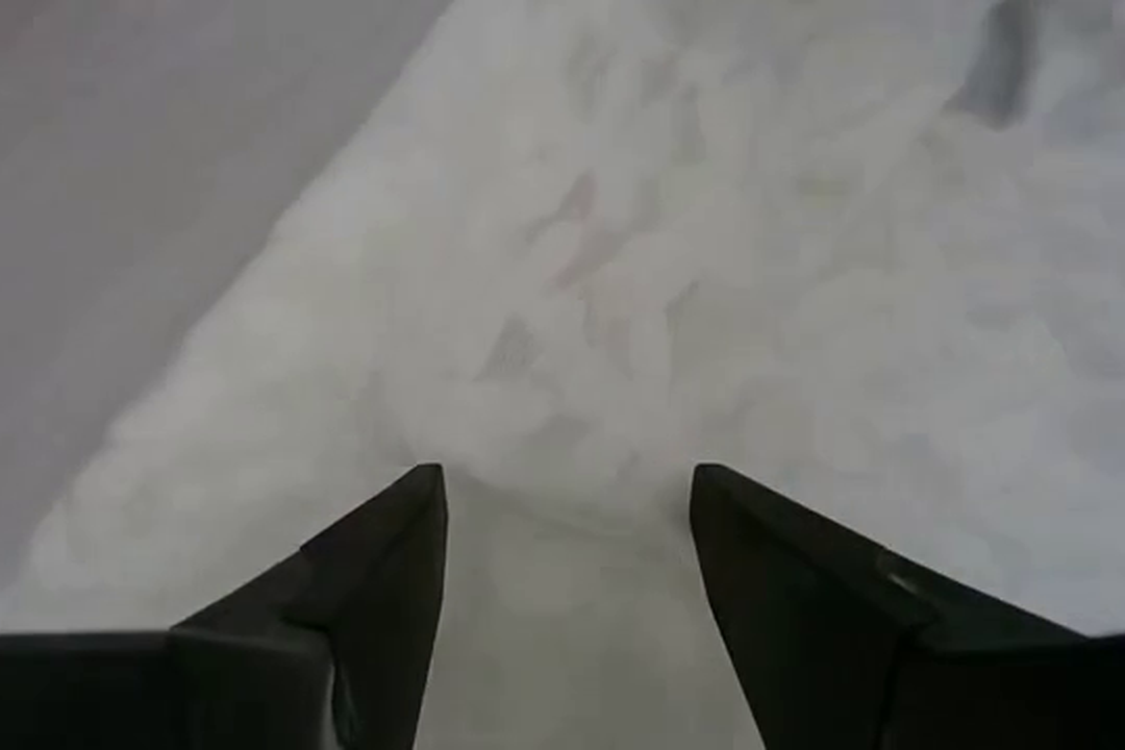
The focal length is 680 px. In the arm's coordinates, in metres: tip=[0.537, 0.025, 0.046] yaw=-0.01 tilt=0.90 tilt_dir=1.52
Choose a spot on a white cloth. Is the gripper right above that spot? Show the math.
White cloth: at (565, 396)
Where the gripper would land: (553, 542)
Offset right in the image: about 0.003 m
Offset up in the image: about 0.030 m
Image right, in the arm's axes = (cos(yaw), sin(yaw)) = (cos(-0.01), sin(-0.01)) = (1.000, -0.010)
Image up, in the arm's axes = (-sin(yaw), cos(yaw)) = (0.010, 1.000)
Move = offset right * image right + offset up * image up = 0.003 * (1.000, -0.010) + 0.030 * (0.010, 1.000) = (0.003, 0.030) m
New position = tip + move = (0.537, 0.025) + (0.003, 0.030) = (0.540, 0.055) m
Distance to move = sqrt(0.003^2 + 0.030^2) = 0.030 m
Lined up (within 0.02 m)? 0.030 >= 0.02, so no
